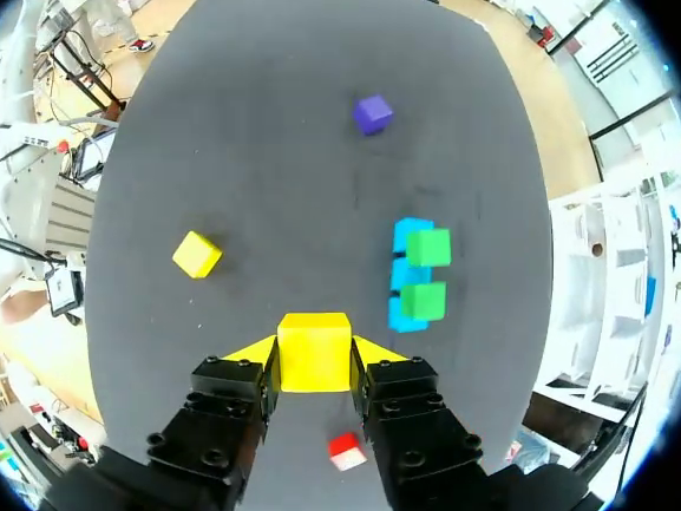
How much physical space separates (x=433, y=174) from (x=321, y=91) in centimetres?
16.8

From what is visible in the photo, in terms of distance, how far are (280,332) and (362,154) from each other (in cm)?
22.1

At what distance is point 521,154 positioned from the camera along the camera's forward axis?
0.304 metres

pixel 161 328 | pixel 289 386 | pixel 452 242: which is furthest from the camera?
pixel 452 242

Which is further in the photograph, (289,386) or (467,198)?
(467,198)

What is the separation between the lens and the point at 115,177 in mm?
204

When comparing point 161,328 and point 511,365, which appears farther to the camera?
point 511,365

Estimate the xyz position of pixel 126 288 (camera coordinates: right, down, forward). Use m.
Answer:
(-0.237, 0.040, 0.202)

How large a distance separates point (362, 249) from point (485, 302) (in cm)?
17.4

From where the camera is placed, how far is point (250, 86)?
24.1cm

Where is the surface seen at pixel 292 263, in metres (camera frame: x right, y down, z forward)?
(-0.046, 0.008, 0.236)

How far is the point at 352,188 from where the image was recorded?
0.824ft

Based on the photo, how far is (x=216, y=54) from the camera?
0.772 feet

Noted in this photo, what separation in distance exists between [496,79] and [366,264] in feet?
1.463

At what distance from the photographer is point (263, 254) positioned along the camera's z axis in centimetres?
23.2

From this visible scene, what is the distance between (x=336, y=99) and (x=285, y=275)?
0.213 m

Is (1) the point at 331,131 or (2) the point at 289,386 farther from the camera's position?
(1) the point at 331,131

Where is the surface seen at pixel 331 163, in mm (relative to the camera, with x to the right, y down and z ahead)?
(-9, -96, 249)

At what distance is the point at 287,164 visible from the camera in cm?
24.2

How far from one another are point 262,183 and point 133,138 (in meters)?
0.201

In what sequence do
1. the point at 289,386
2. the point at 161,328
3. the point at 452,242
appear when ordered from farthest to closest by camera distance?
the point at 452,242 > the point at 161,328 > the point at 289,386

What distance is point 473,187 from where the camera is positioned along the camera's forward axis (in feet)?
0.915

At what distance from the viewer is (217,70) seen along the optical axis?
0.770ft
